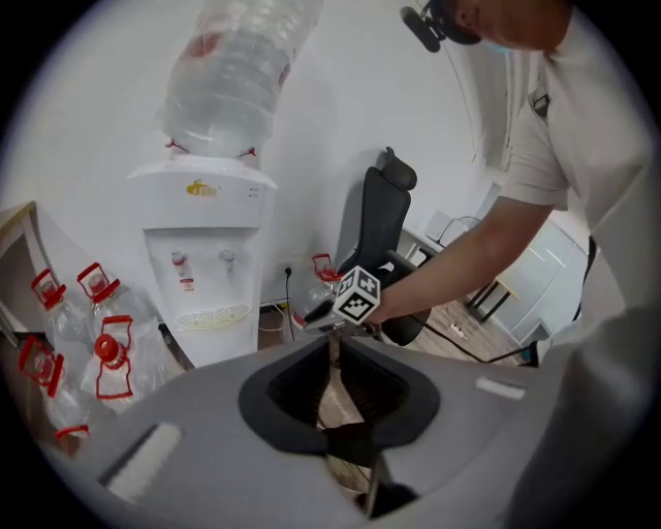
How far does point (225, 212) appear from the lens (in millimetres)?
262

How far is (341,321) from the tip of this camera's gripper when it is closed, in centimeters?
21.7

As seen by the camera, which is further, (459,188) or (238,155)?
(459,188)

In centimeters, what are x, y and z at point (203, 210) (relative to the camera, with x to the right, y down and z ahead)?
(-23.7, -9.8, 23.4)

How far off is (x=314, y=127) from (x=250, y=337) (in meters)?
0.87

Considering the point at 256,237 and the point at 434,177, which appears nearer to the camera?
the point at 256,237

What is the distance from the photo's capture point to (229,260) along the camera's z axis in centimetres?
32.8

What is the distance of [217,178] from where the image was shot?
219 millimetres

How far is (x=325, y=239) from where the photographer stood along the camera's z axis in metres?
0.89

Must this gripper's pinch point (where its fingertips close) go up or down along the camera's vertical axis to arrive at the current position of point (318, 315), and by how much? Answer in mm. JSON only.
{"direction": "down", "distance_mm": 81}

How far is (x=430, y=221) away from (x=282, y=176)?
1294 mm

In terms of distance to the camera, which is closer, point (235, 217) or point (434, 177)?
point (235, 217)

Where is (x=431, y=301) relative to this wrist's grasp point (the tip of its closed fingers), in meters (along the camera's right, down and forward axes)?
(0.185, 0.021, 0.155)

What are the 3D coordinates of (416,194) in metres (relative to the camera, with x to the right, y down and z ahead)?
(0.700, -0.557, 1.118)

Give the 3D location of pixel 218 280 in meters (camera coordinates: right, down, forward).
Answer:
(-0.304, 0.048, 0.364)

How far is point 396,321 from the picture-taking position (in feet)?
2.23

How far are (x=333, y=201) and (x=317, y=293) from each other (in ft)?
1.54

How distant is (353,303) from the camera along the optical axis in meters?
0.28

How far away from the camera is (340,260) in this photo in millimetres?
1064

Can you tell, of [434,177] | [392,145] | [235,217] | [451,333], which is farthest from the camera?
[451,333]

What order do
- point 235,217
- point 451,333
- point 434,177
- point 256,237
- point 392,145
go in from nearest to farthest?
point 235,217 < point 256,237 < point 392,145 < point 434,177 < point 451,333

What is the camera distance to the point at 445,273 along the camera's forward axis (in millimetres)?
244

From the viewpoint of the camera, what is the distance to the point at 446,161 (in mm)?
1132

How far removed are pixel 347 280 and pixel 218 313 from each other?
1.325 ft

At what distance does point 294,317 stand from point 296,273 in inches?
10.17

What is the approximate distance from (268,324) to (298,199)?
0.75 meters

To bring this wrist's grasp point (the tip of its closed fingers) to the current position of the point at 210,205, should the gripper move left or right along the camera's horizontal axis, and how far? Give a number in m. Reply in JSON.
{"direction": "left", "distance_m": 0.233}
